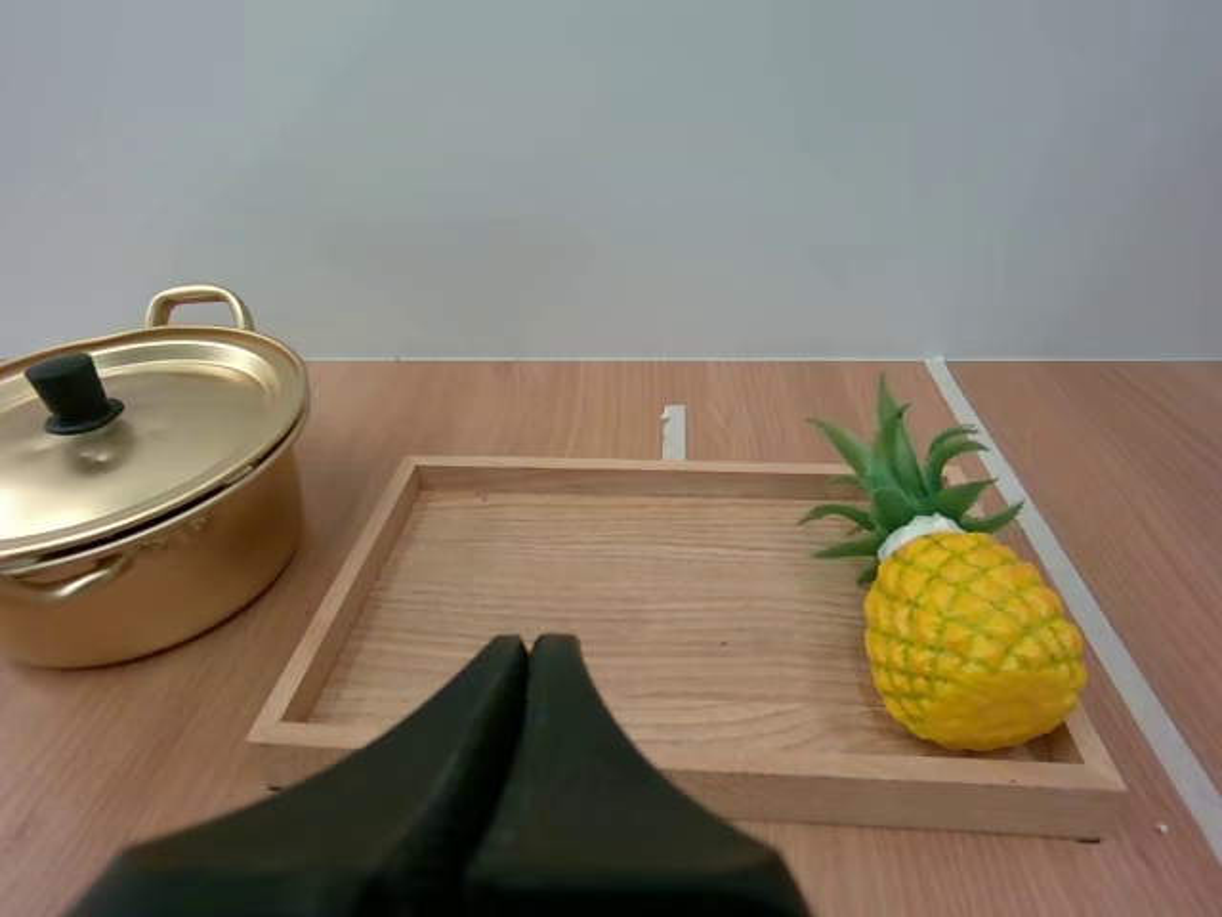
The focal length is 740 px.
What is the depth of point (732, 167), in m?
0.409
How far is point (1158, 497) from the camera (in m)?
0.349
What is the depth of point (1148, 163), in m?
0.391
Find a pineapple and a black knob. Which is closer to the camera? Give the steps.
Pineapple: pixel (974, 648), depth: about 20.5 cm
Black knob: pixel (65, 381), depth: about 27.8 cm
Compare the depths: 20.5 < 27.8
Closer to the camera: pineapple
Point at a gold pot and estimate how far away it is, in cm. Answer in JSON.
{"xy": [149, 491], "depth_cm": 26.4}
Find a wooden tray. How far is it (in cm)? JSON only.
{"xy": [718, 635], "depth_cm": 27.9}
